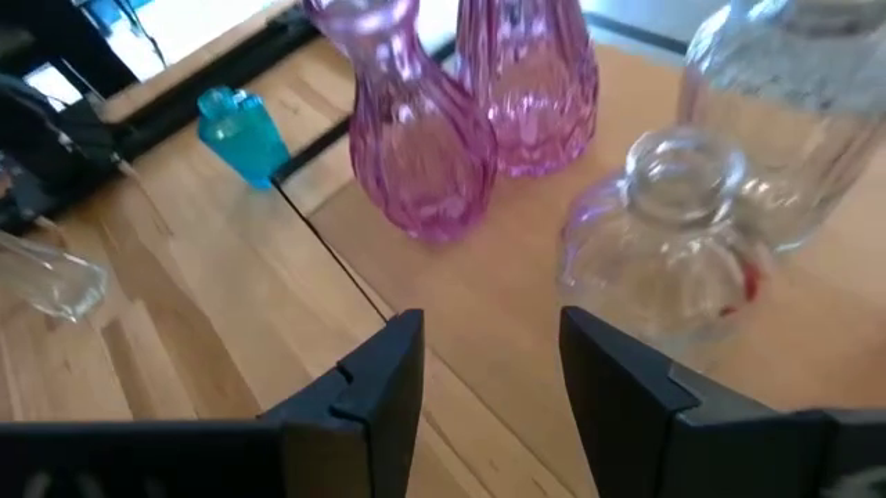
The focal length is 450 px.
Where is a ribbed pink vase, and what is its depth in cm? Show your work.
Position in the image: (422, 137)
Endpoints: (350, 129), (465, 94)
Apparent size = √((465 − 350)² + (129 − 94)²) = 120 px
Physical size ≈ 4.5 cm
Distance = focal length × physical size ÷ apparent size = 450 × 4.5 ÷ 120 = 16.9 cm
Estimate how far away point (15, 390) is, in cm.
40.5
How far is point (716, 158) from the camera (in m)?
0.115
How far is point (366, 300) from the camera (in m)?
0.377
